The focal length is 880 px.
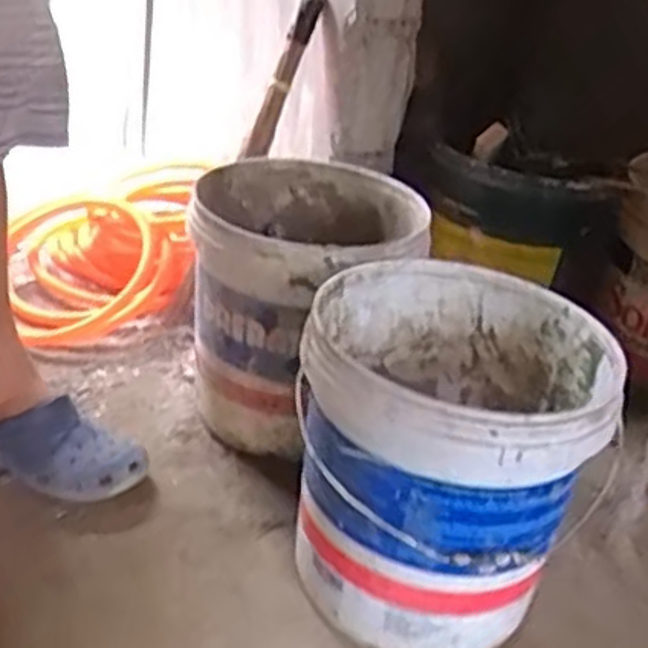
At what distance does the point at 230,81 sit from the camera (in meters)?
1.70

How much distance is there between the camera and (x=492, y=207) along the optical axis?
138.1 centimetres

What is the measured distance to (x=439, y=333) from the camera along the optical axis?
105.7cm

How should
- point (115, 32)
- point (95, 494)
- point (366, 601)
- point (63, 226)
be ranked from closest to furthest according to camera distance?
point (366, 601)
point (95, 494)
point (63, 226)
point (115, 32)

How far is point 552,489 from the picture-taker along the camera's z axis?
0.83 meters

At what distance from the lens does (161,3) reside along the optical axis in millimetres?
1958

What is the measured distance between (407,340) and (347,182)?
0.33 meters

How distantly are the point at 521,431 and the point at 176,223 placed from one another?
91.3 cm

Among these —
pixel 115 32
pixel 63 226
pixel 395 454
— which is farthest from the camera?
pixel 115 32

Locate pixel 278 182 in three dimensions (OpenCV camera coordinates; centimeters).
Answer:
(-6.6, -20.7, 128.4)

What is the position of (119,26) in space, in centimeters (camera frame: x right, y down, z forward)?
(-49.1, -71.6, 208.0)

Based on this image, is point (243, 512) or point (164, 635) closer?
point (164, 635)

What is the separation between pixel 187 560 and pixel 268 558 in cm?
10.0

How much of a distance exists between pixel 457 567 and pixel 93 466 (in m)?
0.46

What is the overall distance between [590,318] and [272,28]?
2.907 ft

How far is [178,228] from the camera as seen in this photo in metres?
1.52

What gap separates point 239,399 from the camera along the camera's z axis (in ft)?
3.73

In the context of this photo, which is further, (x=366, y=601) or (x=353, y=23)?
(x=353, y=23)

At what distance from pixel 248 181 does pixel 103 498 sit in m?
0.49

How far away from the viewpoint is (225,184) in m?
1.23

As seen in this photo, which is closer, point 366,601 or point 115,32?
point 366,601

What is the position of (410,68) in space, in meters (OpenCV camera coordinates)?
(0.139, -0.412, 1.413)

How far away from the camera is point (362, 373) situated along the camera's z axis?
2.587 ft
